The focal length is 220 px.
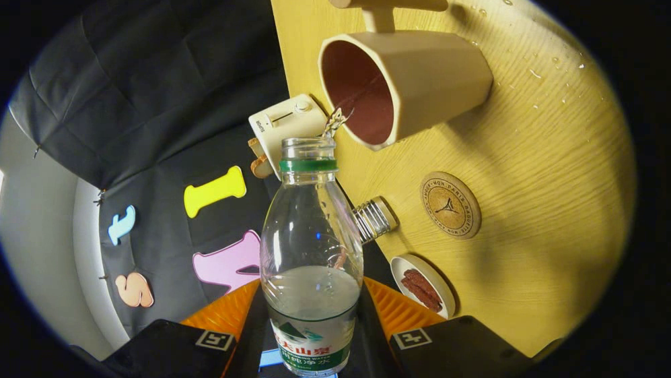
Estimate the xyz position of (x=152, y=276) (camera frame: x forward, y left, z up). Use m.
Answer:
(0.619, 0.766, -0.430)

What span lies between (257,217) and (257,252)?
137 millimetres

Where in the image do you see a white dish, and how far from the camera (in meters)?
(421,285), 0.350 meters

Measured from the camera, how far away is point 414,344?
0.201ft

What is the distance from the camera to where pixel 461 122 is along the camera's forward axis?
18.2 centimetres

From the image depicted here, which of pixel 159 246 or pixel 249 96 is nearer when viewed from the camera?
pixel 159 246

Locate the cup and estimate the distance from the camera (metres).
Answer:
(412,85), 0.097 metres

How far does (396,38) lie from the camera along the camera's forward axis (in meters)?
0.097

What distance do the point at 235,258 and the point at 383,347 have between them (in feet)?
2.265

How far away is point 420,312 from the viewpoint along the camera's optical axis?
9.2 centimetres

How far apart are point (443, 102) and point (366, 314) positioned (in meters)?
0.144

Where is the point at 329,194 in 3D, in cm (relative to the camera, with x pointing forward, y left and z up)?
(11.2, 0.3, -0.3)

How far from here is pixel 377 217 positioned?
403 millimetres

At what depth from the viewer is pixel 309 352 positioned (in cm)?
10.1

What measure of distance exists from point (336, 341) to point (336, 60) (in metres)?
0.219

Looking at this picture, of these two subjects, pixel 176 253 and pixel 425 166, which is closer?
pixel 425 166

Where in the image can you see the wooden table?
[540, 142]

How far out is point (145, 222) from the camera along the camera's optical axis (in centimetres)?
75.0

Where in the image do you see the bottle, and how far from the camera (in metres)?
(311,256), 0.103 metres

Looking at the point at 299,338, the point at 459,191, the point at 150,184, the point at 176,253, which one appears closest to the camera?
the point at 299,338

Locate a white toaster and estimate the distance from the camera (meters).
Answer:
[287,122], 0.423 meters

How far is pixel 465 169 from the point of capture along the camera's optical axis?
0.206m

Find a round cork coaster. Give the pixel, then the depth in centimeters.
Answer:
(450, 205), 24.4 centimeters
